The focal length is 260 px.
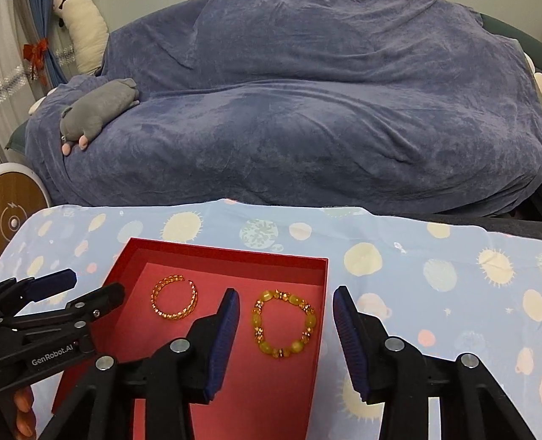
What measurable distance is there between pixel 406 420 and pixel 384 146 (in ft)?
2.442

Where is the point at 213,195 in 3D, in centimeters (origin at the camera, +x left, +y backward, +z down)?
(18.9, -84.8, -8.3)

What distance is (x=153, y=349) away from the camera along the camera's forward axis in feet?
0.780

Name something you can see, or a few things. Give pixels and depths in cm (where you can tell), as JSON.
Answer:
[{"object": "yellow bead bracelet", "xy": [285, 325]}, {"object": "grey plush", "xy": [99, 114], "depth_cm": 86.8}, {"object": "blue-covered sofa", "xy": [306, 95], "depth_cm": 79.2}]

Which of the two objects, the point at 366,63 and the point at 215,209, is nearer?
the point at 215,209

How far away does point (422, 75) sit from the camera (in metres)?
0.789

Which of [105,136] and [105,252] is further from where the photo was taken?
[105,136]

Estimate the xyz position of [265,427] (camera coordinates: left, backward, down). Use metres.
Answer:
(0.008, -0.175, 0.179)

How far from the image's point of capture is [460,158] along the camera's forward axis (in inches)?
24.91

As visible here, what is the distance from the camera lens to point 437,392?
0.059 meters

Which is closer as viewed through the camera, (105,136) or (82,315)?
(82,315)

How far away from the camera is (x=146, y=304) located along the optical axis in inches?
10.97

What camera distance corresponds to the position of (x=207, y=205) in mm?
398

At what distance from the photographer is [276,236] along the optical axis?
0.335m

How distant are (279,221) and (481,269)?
28.1cm

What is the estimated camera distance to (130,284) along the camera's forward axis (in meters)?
0.293

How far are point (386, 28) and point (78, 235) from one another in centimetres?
126.5
